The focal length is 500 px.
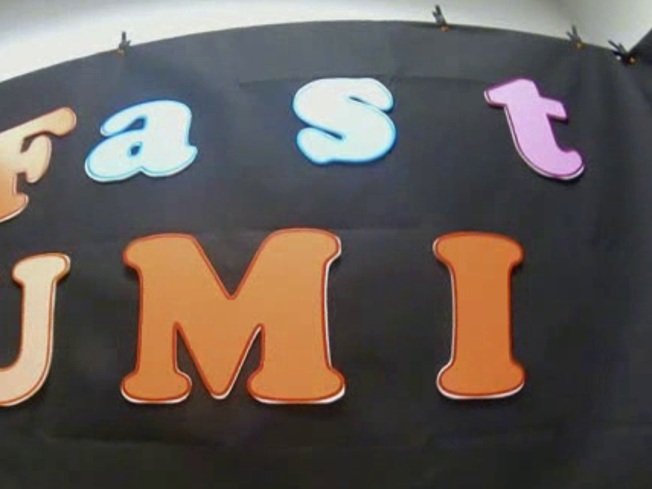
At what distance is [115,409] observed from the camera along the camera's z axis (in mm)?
658

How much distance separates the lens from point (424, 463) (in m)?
0.643

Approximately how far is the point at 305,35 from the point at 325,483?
109.1 centimetres

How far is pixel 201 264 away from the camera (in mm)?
761

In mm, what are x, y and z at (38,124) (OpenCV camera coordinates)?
(-634, -367, 977)

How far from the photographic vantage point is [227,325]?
0.714m

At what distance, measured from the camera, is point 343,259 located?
2.524 feet

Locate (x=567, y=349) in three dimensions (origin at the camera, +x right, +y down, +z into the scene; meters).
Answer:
(0.398, 0.163, 0.709)

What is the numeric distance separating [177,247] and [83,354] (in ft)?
0.829

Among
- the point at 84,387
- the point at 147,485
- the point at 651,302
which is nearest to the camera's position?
the point at 147,485

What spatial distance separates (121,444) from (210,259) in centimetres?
36.4

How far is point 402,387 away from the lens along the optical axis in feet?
2.250

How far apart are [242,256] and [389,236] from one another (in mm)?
237

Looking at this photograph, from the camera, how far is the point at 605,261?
777 mm

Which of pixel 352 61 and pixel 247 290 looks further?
pixel 352 61

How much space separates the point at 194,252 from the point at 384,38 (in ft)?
2.523

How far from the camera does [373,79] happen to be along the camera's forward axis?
100.2 cm

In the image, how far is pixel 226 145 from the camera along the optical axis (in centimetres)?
90.2

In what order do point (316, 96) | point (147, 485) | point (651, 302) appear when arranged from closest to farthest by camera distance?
point (147, 485)
point (651, 302)
point (316, 96)

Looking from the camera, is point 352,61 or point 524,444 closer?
point 524,444

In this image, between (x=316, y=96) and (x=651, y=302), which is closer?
(x=651, y=302)

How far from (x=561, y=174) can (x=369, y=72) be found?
0.455 m

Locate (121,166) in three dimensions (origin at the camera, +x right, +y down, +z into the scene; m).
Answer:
(-0.383, -0.190, 0.885)
